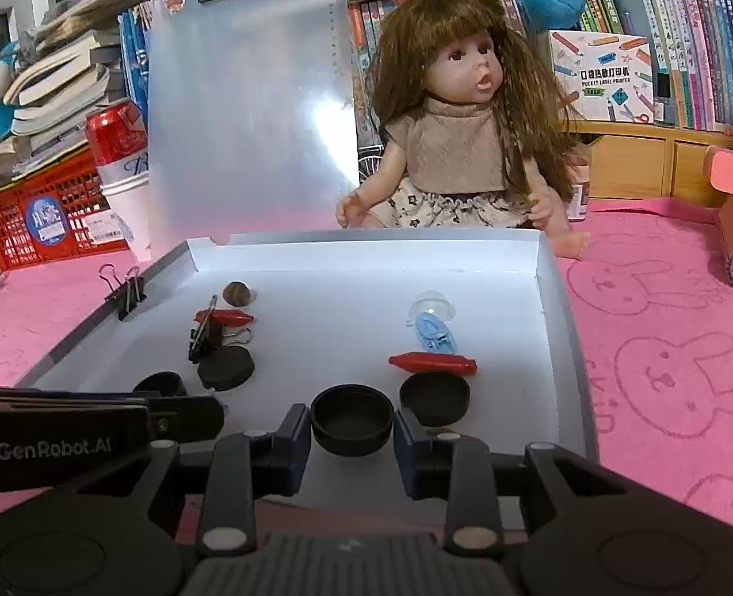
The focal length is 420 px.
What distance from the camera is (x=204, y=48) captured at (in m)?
0.383

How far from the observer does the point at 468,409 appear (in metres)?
0.194

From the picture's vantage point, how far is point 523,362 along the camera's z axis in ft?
0.708

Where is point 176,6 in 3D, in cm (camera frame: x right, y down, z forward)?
(-20.7, -32.8, 36.3)

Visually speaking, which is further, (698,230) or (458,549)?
(698,230)

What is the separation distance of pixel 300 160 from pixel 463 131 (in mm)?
155

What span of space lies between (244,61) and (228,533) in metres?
0.445

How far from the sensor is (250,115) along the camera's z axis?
1.289 ft

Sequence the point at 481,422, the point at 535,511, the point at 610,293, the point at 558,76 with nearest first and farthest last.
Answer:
the point at 535,511 < the point at 481,422 < the point at 610,293 < the point at 558,76

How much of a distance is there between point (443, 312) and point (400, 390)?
0.075 metres

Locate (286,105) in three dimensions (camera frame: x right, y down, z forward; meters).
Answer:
(-0.077, -0.190, 0.388)

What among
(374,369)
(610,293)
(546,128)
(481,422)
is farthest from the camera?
(546,128)

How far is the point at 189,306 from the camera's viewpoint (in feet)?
1.024

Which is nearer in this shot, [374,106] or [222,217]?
[374,106]

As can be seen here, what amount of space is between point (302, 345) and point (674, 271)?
11.37 inches

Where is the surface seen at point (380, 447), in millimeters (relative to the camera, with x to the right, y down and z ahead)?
(6, 58, 159)

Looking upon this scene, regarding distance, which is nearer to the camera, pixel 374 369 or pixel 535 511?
pixel 535 511

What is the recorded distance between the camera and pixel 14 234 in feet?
1.722

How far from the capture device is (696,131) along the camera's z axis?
0.349 metres

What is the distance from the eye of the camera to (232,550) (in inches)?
2.05

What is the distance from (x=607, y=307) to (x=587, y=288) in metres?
0.026

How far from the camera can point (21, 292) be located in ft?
1.428

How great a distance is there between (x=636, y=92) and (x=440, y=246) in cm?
29.6
